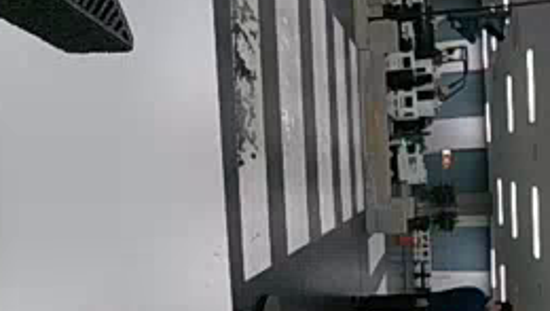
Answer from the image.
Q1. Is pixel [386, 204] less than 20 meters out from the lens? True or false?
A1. true

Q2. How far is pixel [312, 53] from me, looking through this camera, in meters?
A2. 4.03 meters

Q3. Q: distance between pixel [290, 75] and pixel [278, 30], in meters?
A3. 0.36 meters

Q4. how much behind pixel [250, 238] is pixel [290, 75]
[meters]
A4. 0.90 meters

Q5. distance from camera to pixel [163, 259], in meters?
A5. 0.47 meters

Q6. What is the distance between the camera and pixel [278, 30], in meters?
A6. 3.23 meters

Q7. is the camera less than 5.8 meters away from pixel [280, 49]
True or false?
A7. true

